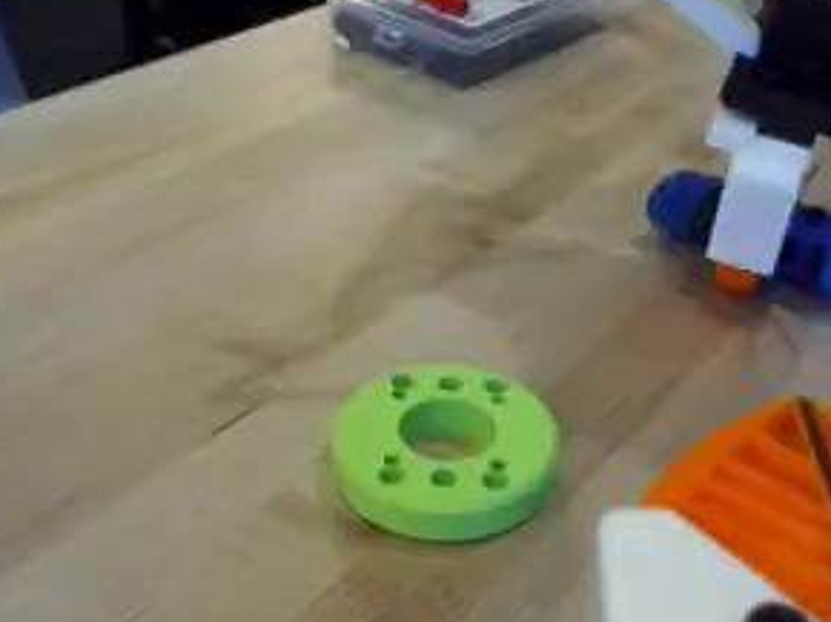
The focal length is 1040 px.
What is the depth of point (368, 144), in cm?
64.2
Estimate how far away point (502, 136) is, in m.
0.671
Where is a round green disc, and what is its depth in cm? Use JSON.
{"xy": [445, 428], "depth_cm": 42.8}
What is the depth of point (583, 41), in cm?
81.6
